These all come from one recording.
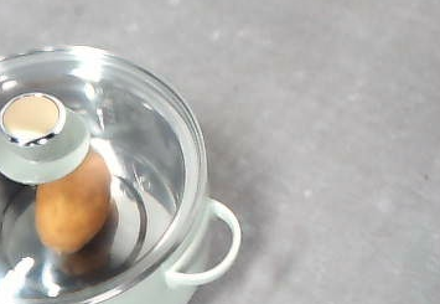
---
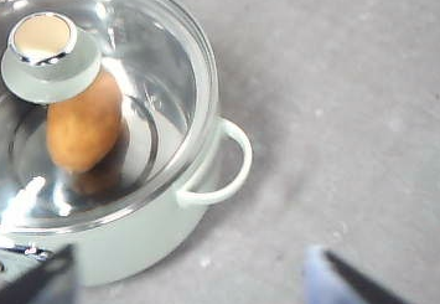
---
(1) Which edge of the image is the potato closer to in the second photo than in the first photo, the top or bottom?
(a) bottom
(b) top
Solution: (b) top
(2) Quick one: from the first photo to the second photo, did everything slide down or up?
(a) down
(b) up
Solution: (b) up
